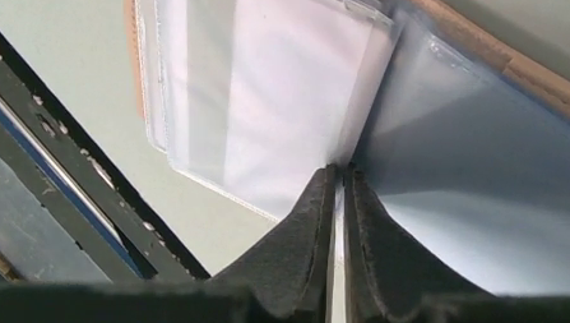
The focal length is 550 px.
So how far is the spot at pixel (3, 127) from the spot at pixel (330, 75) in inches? 10.4
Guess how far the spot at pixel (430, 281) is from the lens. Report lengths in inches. 3.0
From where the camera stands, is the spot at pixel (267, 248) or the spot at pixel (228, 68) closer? spot at pixel (267, 248)
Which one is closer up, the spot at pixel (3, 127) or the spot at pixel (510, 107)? spot at pixel (510, 107)
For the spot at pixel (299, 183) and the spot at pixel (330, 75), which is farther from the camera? spot at pixel (299, 183)
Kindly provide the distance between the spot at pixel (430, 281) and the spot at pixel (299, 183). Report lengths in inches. 3.2
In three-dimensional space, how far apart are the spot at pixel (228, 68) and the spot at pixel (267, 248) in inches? 2.4
